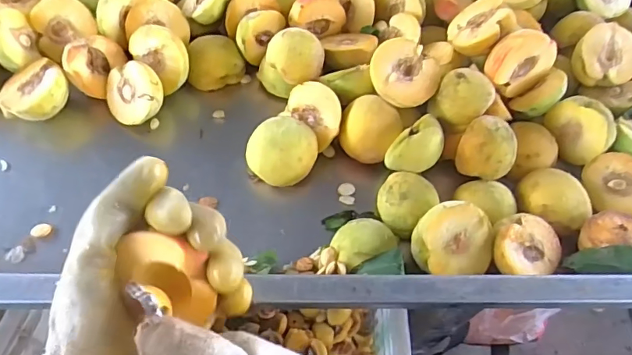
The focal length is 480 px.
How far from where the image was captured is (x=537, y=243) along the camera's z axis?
389 mm

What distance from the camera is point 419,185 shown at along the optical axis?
0.415 m

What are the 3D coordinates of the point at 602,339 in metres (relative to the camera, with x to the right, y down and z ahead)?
(0.515, 0.290, 0.850)

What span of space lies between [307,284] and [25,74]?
34.6 centimetres

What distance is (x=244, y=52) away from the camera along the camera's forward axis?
49.7 centimetres

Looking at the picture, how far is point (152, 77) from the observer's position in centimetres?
45.2

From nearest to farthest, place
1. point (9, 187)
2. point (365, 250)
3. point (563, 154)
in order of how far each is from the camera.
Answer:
point (365, 250) → point (9, 187) → point (563, 154)

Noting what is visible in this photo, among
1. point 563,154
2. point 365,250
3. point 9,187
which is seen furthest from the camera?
point 563,154

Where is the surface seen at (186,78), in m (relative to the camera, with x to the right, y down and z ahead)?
(-0.132, -0.101, 0.490)

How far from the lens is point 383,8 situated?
1.760 ft

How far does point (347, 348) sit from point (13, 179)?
1.353 ft

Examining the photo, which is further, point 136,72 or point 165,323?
point 136,72

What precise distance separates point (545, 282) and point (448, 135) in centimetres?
15.9

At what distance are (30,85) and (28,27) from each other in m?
0.083

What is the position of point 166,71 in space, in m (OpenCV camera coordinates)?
(-0.148, -0.105, 0.475)

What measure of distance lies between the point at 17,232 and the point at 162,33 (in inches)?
8.81

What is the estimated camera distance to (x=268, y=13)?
491mm

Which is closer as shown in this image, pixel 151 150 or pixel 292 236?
pixel 292 236

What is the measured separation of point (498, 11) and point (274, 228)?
0.995 feet

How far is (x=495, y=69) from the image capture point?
45.3cm

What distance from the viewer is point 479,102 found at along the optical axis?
0.425 m

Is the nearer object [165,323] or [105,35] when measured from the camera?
[165,323]

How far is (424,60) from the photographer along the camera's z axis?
449mm
